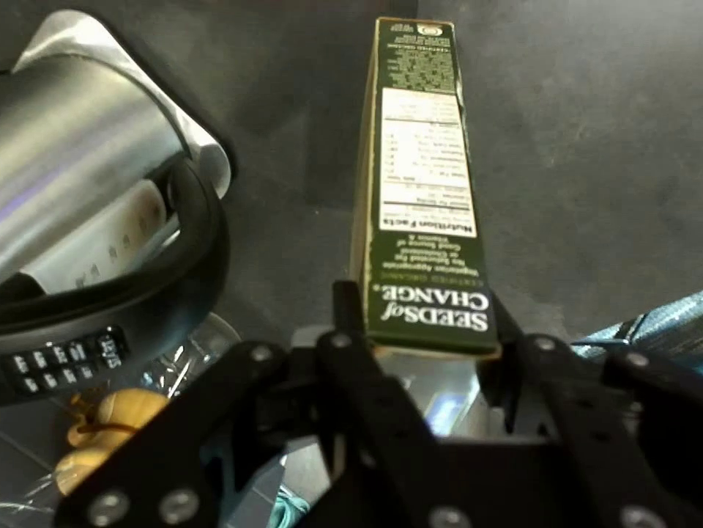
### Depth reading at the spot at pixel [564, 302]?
About 41.4 centimeters

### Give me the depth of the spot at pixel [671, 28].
About 30.3 centimeters

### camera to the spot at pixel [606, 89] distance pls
About 32.6 centimeters

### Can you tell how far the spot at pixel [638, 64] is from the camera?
About 31.6 centimeters

